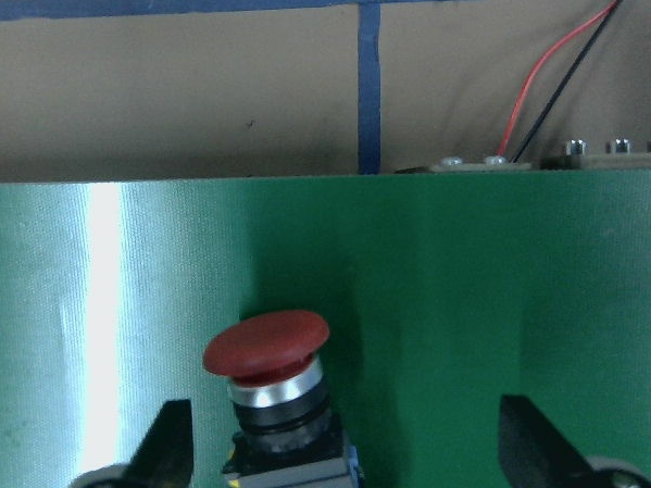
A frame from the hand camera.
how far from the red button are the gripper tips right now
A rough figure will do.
~33 mm
